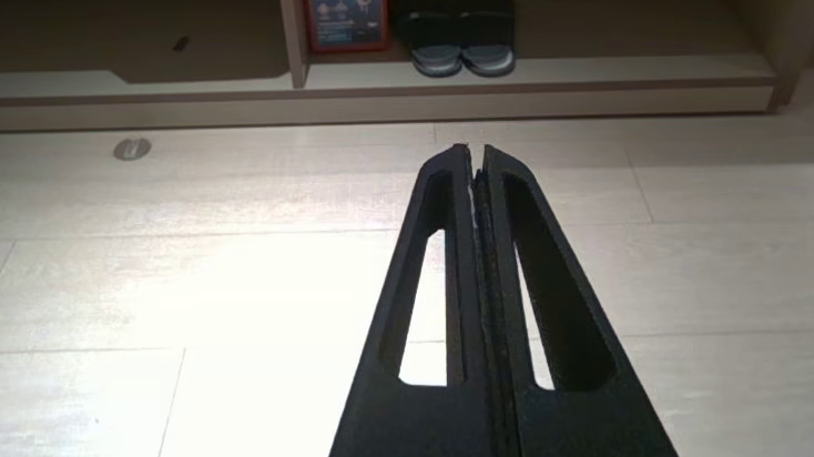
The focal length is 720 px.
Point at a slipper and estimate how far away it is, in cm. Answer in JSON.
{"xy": [484, 2], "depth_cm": 131.3}
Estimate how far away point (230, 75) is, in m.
1.20
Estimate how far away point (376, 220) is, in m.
1.06
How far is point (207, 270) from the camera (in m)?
0.99
